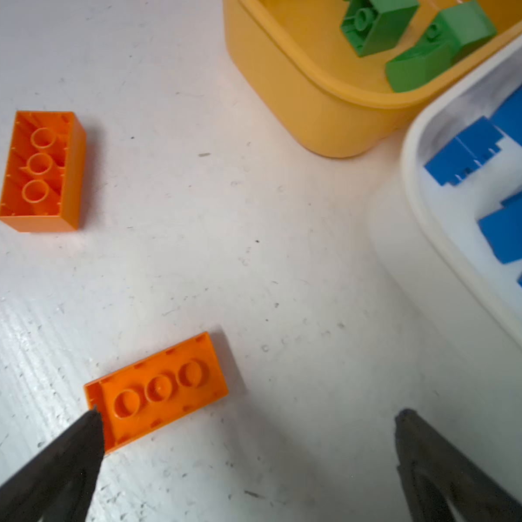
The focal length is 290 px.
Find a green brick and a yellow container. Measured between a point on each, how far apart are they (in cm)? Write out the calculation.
Green brick: pixel (374, 22), depth ≈ 21.3 cm
Yellow container: pixel (325, 89), depth ≈ 14.6 cm
Offset across the image ≈ 9.8 cm
Depth offset = 21.3 - 14.6 = 6.7 cm
Total distance = sqrt(offset across the image^2 + depth offset^2) = sqrt(9.8^2 + 6.7^2) = 11.9 cm
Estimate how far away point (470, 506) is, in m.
0.062
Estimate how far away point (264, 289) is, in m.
0.179
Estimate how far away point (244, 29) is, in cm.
17.7
